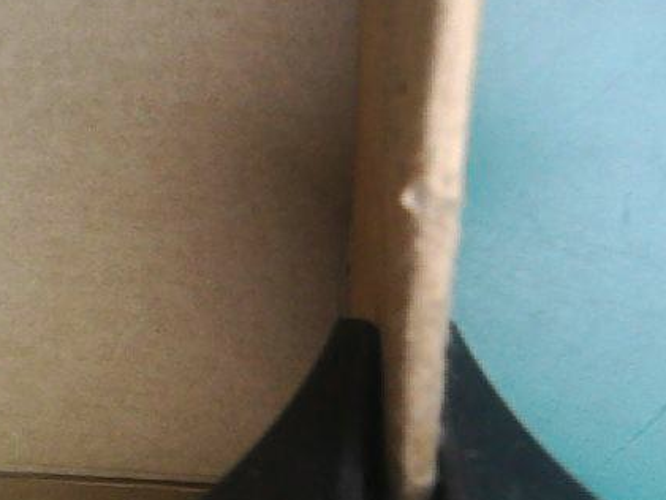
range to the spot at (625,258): 19 centimeters
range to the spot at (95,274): 19 centimeters
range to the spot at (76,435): 20 centimeters
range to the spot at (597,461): 21 centimeters
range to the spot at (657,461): 21 centimeters
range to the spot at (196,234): 18 centimeters
